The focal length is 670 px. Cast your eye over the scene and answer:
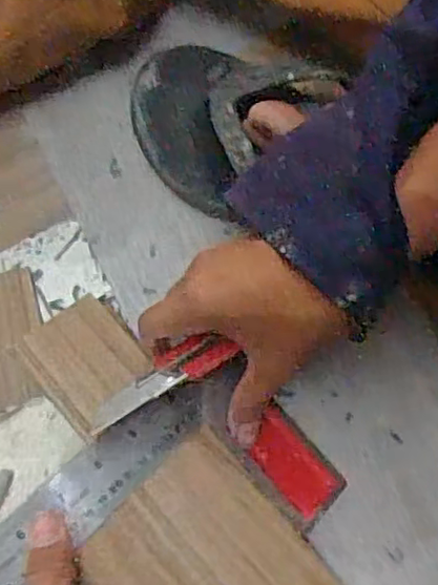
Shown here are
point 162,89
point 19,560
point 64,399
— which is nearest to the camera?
point 19,560

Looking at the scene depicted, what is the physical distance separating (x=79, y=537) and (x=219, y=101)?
0.26m

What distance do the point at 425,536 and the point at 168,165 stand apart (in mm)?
285

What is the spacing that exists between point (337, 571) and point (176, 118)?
11.91 inches

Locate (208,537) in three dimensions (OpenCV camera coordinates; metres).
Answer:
(-0.005, 0.137, 0.389)

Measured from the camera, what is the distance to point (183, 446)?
39.9 cm

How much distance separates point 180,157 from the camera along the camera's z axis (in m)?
0.42

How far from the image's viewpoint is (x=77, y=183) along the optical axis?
1.513ft

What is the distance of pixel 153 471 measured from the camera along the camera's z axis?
390 mm

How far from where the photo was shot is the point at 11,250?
1.500 feet

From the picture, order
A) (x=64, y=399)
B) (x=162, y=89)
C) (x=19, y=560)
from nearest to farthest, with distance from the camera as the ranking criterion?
(x=19, y=560) < (x=64, y=399) < (x=162, y=89)

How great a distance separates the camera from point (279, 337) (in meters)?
0.36

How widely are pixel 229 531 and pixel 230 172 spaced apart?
0.21 m

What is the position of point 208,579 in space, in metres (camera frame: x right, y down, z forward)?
(-0.005, 0.156, 0.382)

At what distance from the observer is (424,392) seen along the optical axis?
0.44 m

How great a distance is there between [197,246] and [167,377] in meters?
0.10

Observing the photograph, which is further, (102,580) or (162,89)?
(162,89)

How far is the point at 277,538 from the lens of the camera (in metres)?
0.41

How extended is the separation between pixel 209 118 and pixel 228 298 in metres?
0.13

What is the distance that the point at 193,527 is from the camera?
0.39m

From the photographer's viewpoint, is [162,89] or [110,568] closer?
[110,568]

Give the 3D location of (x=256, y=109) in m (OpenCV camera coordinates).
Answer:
(0.023, -0.110, 0.392)

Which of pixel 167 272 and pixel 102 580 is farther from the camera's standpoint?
pixel 167 272
